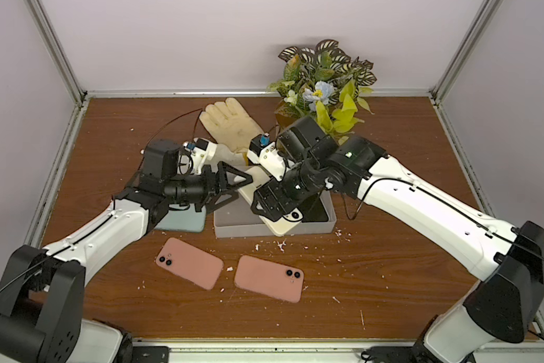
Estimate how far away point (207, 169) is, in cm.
74.9
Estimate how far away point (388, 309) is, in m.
0.834
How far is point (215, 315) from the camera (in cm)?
82.2
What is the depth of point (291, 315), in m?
0.817
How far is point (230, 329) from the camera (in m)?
0.801
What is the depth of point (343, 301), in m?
0.837
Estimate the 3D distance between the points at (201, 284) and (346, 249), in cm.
35.5
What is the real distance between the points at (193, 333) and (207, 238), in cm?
21.0
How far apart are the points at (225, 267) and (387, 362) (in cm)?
37.6
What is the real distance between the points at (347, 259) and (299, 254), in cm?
11.4
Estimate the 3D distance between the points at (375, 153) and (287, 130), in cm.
13.8
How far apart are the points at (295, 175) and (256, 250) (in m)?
0.333
